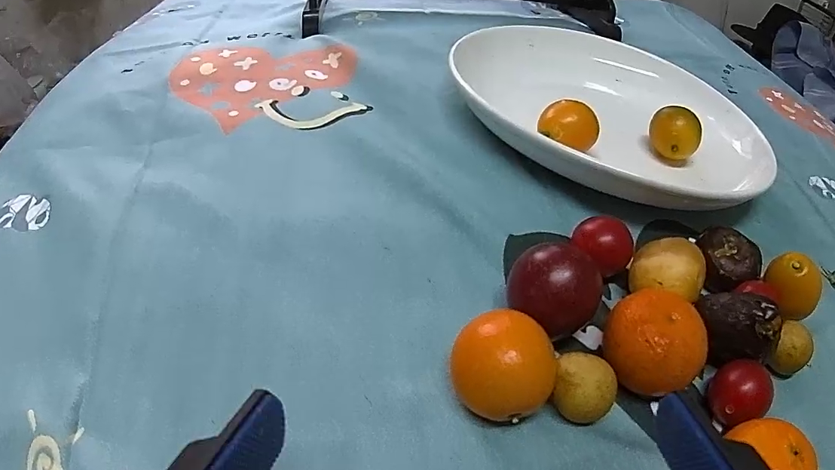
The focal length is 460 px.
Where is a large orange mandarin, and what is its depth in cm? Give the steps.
Location: (503, 359)
Opposite edges: (479, 316), (526, 415)
Size in pixels = √((526 − 479)² + (415 − 316)²) = 110 px
Actual size ≈ 3.8 cm
Distance from the camera = focal length × actual size ÷ size in pixels = 460 × 3.8 ÷ 110 = 15.9 cm
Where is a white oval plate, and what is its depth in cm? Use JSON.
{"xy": [515, 69], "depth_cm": 36.0}
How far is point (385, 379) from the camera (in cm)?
16.7
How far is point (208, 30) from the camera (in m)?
0.390
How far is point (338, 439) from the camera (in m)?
0.148
